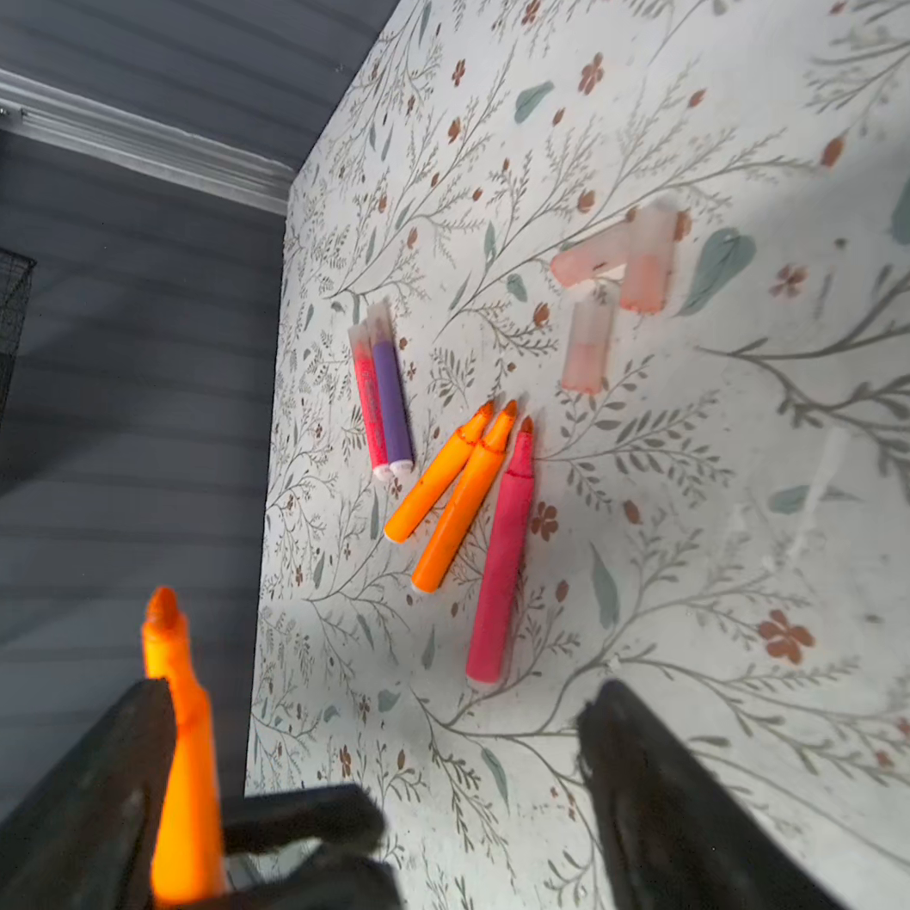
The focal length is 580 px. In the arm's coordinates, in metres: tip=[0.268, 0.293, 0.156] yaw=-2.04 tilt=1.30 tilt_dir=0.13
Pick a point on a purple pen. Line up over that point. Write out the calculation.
Purple pen: pixel (394, 407)
Going straight down, the gripper lands at: (858, 698)
Offset right in the picture ≈ -0.225 m
Offset up in the picture ≈ 0.165 m
Picture right, in the arm's axes = (cos(yaw), sin(yaw)) = (cos(-2.04), sin(-2.04)) = (-0.452, -0.892)
Picture up, in the arm's axes = (-sin(yaw), cos(yaw)) = (0.892, -0.452)
Move = offset right · picture right + offset up · picture up = -0.225 · (-0.452, -0.892) + 0.165 · (0.892, -0.452) = (0.249, 0.126) m
Goal = tip + move = (0.268, 0.293) + (0.249, 0.126) = (0.517, 0.419) m
Distance to move = √(0.249² + 0.126²) = 0.279 m
Already lined up (within 0.02 m)? 0.279 ≥ 0.02, so no
